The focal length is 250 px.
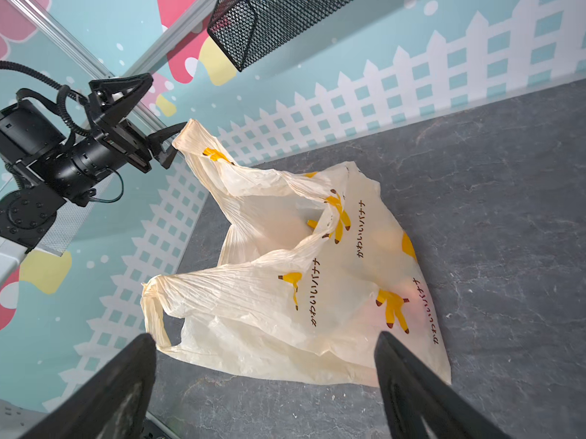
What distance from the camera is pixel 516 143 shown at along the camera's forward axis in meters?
0.471

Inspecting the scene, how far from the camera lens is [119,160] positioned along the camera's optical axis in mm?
328

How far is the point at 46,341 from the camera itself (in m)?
0.550

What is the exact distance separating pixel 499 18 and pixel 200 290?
62.3 cm

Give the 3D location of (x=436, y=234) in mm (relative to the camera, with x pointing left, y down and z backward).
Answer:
(-244, 23, -462)

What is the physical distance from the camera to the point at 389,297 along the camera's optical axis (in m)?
0.327

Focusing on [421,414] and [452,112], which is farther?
[452,112]

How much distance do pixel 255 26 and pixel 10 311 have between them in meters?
0.767

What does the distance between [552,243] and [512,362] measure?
0.536 ft

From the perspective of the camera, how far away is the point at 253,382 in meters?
0.485

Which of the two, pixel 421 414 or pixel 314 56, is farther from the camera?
pixel 314 56

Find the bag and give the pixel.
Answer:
(280,303)

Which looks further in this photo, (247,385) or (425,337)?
(247,385)

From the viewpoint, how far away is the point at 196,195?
95.7 centimetres

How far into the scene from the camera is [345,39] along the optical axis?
0.515 m

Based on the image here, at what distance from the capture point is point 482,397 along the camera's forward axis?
345 mm

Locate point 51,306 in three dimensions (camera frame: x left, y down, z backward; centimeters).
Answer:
(61.0, 20.6, -55.9)

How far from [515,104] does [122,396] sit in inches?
26.88
